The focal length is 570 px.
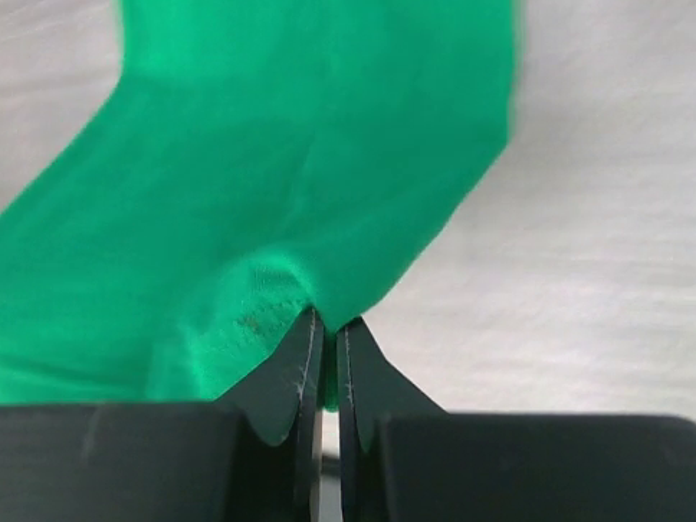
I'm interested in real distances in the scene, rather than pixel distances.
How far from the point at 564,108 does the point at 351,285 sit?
13.7 centimetres

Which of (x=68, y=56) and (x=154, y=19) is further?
(x=68, y=56)

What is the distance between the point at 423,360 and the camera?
292mm

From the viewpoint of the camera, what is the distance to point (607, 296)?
243 mm

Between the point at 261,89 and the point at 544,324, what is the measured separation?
0.175 metres

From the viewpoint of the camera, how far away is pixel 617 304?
0.243m

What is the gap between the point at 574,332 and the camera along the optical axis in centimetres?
25.5

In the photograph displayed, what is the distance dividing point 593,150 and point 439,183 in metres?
0.063

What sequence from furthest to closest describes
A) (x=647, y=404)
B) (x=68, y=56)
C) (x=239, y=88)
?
(x=68, y=56), (x=239, y=88), (x=647, y=404)

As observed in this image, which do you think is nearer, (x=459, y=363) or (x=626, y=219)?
(x=626, y=219)

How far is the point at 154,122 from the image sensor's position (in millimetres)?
295

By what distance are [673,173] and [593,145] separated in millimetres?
32

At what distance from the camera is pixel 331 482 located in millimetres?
344

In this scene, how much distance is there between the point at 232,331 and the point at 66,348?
0.094 m

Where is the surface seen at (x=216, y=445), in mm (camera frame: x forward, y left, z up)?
(41, 10, -13)

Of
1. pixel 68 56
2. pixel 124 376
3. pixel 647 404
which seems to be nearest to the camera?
pixel 124 376

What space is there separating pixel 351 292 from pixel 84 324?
12.6 centimetres

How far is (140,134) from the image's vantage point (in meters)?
0.293

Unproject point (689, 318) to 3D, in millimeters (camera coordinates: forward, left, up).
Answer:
(232, -141, -24)

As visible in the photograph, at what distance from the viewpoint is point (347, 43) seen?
0.248 meters

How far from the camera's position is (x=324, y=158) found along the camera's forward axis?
0.265 metres

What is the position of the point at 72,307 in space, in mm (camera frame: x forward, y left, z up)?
(215, 106, -18)

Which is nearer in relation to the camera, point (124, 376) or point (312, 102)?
point (124, 376)
